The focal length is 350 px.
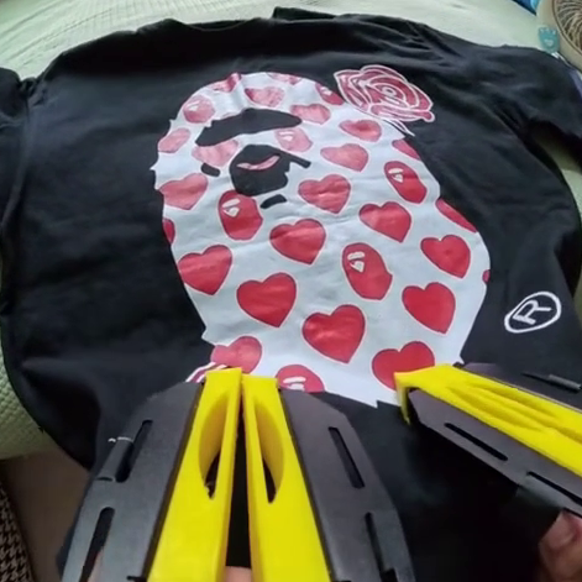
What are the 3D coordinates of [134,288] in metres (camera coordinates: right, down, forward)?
(-0.148, -0.008, 0.314)

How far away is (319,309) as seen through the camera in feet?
1.050

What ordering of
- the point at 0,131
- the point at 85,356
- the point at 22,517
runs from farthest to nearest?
the point at 22,517 > the point at 0,131 > the point at 85,356

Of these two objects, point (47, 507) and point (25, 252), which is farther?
point (47, 507)

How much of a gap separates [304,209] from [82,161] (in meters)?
0.275

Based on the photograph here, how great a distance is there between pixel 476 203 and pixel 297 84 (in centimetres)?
28.2

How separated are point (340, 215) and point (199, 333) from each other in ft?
0.593

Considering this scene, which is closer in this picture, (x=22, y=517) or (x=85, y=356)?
(x=85, y=356)

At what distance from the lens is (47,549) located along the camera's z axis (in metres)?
0.593

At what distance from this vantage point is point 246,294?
12.65 inches

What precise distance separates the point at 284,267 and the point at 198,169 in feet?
0.506

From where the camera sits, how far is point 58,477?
2.253ft

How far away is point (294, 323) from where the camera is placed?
1.033 feet

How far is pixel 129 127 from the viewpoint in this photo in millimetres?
409

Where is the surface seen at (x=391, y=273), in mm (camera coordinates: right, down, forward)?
(96, -19, 337)

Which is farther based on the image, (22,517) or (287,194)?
(22,517)

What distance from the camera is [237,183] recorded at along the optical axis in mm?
368

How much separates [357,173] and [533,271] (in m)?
0.213

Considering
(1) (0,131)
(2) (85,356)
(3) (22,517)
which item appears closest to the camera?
(2) (85,356)

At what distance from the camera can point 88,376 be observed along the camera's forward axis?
0.884ft

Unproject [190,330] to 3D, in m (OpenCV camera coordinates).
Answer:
(-0.090, 0.033, 0.305)

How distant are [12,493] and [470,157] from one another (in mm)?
1243

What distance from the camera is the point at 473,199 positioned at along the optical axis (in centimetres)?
38.6
